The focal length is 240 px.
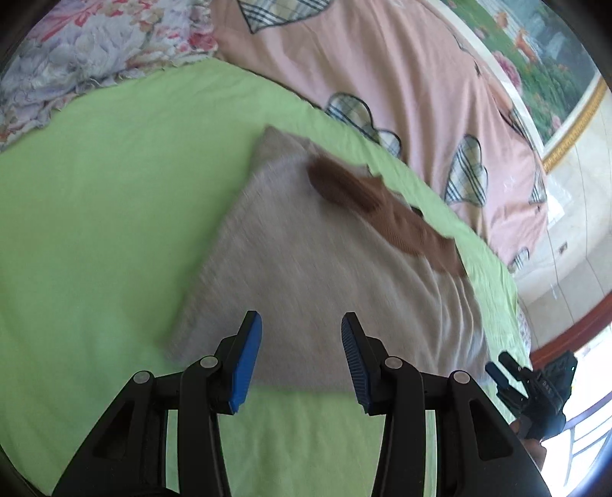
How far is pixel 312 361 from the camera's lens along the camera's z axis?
16.0cm

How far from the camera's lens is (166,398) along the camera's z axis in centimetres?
6.3

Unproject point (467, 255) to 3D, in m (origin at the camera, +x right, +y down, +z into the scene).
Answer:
(0.429, -0.006, 0.504)

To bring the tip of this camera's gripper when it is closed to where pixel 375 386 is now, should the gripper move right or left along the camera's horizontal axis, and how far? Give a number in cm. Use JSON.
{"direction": "right", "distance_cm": 2.6}

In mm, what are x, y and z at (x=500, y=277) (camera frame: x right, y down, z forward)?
(705, 69, 616)

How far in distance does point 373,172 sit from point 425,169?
0.188 metres

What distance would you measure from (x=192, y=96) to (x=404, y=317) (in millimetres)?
372

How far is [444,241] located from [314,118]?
1.058 feet

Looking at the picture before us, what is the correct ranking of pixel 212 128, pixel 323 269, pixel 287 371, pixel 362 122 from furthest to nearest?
pixel 362 122 > pixel 212 128 > pixel 323 269 > pixel 287 371

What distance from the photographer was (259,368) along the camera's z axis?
5.39 inches

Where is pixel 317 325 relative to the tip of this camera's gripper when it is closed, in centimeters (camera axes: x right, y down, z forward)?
(1.2, 1.6, 4.2)

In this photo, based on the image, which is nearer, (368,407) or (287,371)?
(368,407)

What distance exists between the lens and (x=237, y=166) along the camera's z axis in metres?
0.224

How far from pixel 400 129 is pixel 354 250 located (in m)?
0.357

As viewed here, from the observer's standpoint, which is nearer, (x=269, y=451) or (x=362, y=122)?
(x=269, y=451)

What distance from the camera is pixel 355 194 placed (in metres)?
0.241

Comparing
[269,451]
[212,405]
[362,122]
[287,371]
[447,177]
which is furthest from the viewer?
[447,177]

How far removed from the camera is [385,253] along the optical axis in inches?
9.20

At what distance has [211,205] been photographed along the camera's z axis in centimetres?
18.6

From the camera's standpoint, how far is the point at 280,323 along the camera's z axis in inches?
6.26

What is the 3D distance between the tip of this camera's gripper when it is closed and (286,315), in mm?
34

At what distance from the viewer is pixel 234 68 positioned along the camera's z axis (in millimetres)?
314

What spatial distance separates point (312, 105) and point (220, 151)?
27.4cm

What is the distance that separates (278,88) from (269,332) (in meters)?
0.404

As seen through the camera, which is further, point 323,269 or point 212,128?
point 212,128

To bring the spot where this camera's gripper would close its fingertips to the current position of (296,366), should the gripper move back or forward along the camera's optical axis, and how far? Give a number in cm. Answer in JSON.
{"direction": "forward", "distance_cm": 2.1}

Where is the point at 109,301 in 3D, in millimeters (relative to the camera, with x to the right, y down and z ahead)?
(-116, 27, 106)
